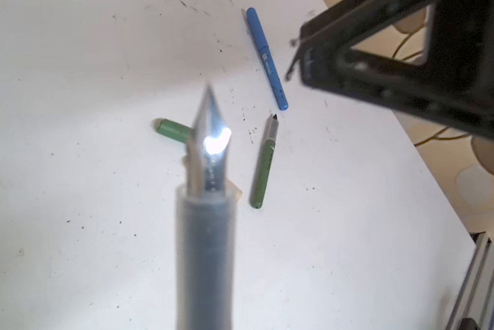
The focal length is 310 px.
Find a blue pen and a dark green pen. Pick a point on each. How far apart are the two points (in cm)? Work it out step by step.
Blue pen: at (262, 46), depth ≈ 39.8 cm
Dark green pen: at (268, 146), depth ≈ 33.8 cm
Gap in the image plane ≈ 12.8 cm
Depth gap = 39.8 - 33.8 = 6.0 cm
Straight-line distance = sqrt(gap in the image plane^2 + depth gap^2) = sqrt(12.8^2 + 6.0^2) = 14.1 cm
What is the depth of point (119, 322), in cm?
21.7
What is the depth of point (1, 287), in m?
0.19
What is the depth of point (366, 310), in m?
0.34
